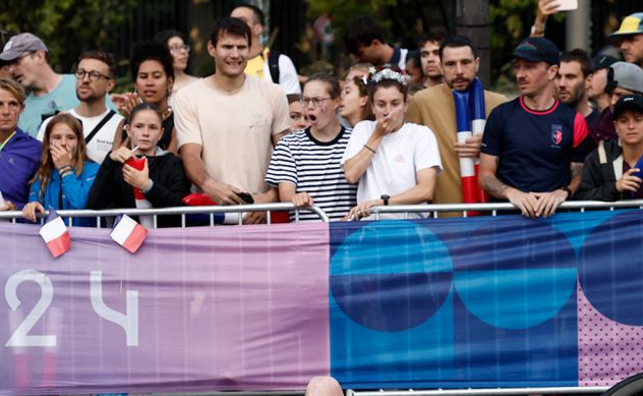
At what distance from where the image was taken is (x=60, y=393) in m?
11.0

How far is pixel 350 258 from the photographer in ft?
35.4

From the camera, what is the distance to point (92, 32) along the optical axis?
3252 centimetres

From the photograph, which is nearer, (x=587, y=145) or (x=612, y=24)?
(x=587, y=145)

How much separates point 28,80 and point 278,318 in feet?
9.90

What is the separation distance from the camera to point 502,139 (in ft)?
35.8

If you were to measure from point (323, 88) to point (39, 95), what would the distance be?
8.71 feet

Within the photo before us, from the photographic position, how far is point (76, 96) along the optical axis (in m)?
12.7

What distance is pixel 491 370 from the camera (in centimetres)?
1070

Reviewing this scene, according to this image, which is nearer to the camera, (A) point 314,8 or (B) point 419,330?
(B) point 419,330

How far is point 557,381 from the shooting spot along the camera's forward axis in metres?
10.6

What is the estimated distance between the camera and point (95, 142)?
1172cm

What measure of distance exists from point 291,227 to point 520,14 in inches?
859

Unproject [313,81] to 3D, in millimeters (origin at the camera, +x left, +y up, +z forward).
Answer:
(45, 701, 11119)

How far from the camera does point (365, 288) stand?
10786 mm

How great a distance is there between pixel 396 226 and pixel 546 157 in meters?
0.99

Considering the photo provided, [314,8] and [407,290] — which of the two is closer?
[407,290]

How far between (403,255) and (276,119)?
5.09ft

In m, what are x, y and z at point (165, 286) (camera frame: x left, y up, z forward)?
(0.93, -0.53, 10.92)

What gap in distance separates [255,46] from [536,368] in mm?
3788

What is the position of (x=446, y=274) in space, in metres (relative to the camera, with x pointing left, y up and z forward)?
(-0.73, -0.45, 10.73)
